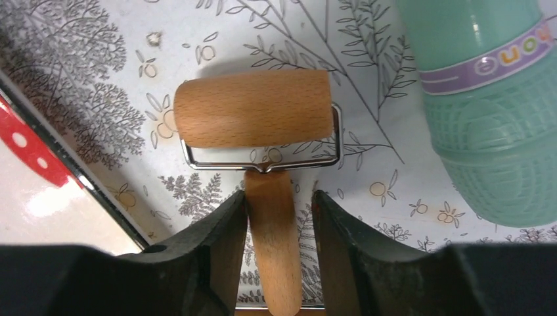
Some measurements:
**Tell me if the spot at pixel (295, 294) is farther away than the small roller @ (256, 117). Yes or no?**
Yes.

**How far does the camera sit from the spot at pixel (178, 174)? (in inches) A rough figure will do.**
Close to 6in.

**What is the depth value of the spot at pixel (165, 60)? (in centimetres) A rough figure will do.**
Around 12cm.

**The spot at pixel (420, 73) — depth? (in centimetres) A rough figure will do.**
About 10cm from the camera.

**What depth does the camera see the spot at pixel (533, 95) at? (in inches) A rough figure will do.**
That's 3in.

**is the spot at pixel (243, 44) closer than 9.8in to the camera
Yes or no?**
Yes.

